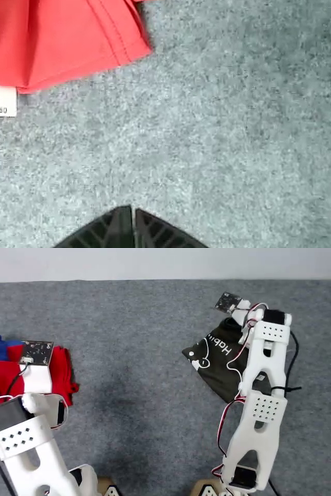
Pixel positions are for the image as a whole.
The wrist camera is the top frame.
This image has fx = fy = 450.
Input: What's the camera depth reading for the spot at (x=101, y=240)? Give it in inches. Return JSON.
Output: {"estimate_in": 4.3}
Input: Find the real distance, not the image one, between the spot at (x=188, y=178) and the spot at (x=220, y=109). Give it in inches. Return JSON.
Output: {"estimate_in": 1.6}
Input: For this image, determine the depth of the spot at (x=101, y=244). Give it in inches. Return JSON.
Output: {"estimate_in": 4.2}
Input: From the spot at (x=276, y=171), how far is the spot at (x=101, y=244)? Give it in inches. Return JSON.
Output: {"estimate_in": 5.7}
Input: I'm checking: the spot at (x=152, y=191) further than 20 in from the camera? Return JSON.
Output: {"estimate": false}
